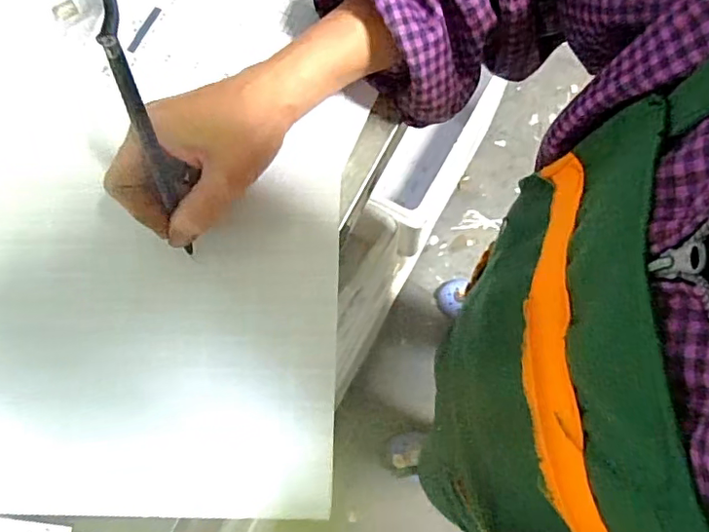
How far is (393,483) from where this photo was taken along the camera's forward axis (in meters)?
1.22

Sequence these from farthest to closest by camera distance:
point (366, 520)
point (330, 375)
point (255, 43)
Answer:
point (366, 520) > point (255, 43) > point (330, 375)

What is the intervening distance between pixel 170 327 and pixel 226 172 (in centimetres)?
11.3

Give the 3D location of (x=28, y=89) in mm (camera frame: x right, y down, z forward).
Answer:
(-237, -129, 409)

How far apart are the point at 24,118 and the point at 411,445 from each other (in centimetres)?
100.5

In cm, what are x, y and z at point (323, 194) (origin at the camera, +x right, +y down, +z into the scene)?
(-2.1, -4.9, 37.6)

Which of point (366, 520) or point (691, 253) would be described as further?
point (366, 520)

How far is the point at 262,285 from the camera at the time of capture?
363 millimetres

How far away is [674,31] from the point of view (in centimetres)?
22.9

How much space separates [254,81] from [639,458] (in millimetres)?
272

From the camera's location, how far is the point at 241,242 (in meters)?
0.37

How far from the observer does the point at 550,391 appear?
26.5cm

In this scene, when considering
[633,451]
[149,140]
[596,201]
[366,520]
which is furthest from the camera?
[366,520]

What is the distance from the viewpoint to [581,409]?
243 millimetres

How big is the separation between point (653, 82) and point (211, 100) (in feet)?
0.75

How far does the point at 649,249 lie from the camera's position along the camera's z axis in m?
0.21

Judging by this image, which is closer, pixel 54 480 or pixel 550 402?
pixel 550 402

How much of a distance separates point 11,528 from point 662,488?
0.36m

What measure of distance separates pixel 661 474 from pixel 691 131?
133 mm

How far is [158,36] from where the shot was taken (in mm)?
407

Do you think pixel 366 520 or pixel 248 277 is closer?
pixel 248 277

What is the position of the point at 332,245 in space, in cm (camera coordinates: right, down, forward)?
(-1.4, -1.4, 36.5)

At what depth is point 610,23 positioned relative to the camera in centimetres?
29.0
